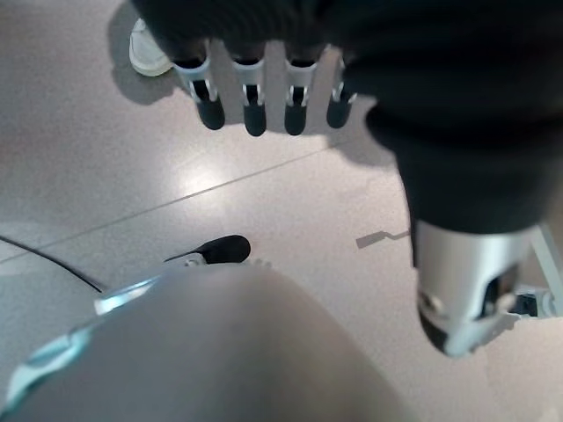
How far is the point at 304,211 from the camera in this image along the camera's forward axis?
0.66 meters

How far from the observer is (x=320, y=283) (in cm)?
64.3

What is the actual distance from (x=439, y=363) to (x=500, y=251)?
75.8 cm

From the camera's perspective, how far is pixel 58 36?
56.1 centimetres

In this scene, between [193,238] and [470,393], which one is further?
[470,393]

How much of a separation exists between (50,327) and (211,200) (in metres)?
0.39

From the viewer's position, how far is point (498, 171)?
0.06m

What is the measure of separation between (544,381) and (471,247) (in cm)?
101.6

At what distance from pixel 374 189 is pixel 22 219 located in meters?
0.76

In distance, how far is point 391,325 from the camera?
0.67 metres

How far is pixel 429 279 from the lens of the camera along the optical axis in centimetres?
9.3

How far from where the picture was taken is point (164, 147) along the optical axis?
1.979ft

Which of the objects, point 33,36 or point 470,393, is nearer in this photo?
point 33,36

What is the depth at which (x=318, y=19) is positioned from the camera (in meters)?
0.07

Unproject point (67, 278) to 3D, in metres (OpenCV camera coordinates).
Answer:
(-0.426, 0.099, 0.536)

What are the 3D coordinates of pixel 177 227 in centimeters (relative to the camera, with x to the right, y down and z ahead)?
(-23.6, 0.0, 59.4)

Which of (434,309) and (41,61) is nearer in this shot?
(434,309)
